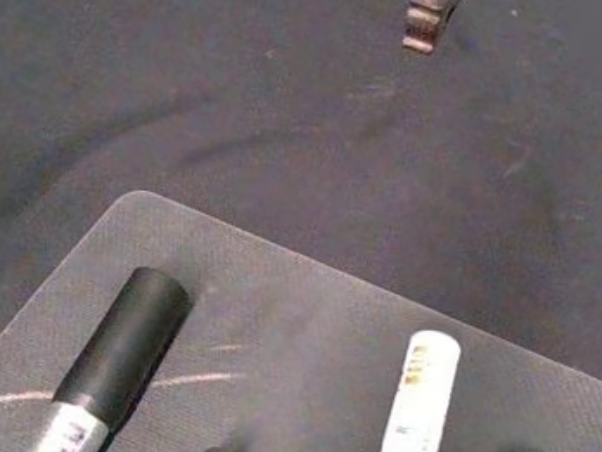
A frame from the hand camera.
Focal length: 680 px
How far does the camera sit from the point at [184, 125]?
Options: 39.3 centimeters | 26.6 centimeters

26.6 centimeters

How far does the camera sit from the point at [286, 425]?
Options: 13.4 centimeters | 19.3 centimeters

19.3 centimeters

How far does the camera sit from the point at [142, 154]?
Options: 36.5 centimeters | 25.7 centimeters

25.7 centimeters

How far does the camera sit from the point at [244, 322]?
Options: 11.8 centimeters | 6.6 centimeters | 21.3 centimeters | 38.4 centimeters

21.3 centimeters

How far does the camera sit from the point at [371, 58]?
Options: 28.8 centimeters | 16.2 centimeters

28.8 centimeters

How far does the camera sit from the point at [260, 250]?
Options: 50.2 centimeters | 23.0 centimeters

23.0 centimeters

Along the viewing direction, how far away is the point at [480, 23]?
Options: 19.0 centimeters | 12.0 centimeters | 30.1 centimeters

30.1 centimeters

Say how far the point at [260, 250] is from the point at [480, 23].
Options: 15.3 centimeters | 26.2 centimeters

15.3 centimeters

